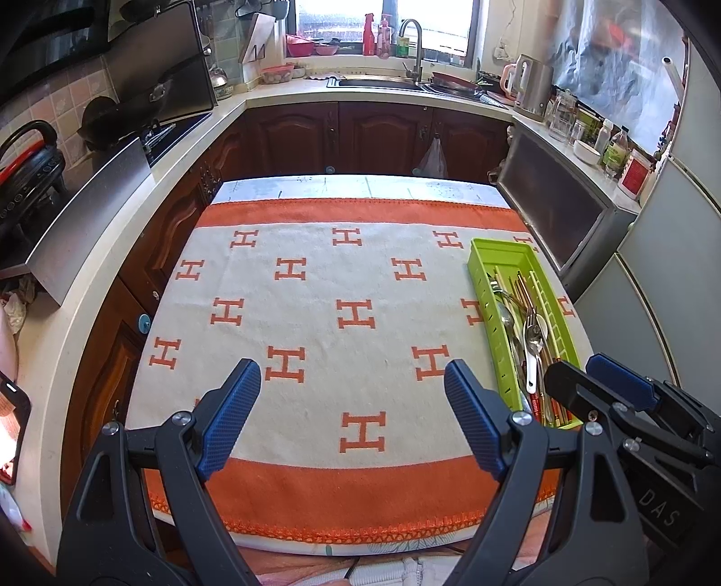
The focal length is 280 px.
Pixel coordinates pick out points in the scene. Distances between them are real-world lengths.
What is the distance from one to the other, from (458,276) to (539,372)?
0.19 m

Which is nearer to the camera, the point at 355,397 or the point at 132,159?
the point at 355,397

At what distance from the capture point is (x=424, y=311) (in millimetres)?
361

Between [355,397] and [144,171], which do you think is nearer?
[355,397]

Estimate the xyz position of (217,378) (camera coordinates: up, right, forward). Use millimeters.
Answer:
(-114, -161, 289)

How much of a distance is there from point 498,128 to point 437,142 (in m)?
0.29

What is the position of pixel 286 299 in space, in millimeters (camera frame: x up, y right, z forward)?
(-23, -90, 367)

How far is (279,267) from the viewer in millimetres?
403

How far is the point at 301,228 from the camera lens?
1.512 feet

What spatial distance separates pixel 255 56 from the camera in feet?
2.73

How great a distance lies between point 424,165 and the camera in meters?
1.05

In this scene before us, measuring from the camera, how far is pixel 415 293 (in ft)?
1.25

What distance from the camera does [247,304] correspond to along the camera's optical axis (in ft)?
1.18

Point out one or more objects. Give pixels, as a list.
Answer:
- sink [383,84]

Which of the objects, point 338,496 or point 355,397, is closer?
point 338,496

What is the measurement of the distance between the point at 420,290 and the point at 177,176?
0.53 m

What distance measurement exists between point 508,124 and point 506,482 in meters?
1.28

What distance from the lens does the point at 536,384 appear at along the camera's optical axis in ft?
0.85
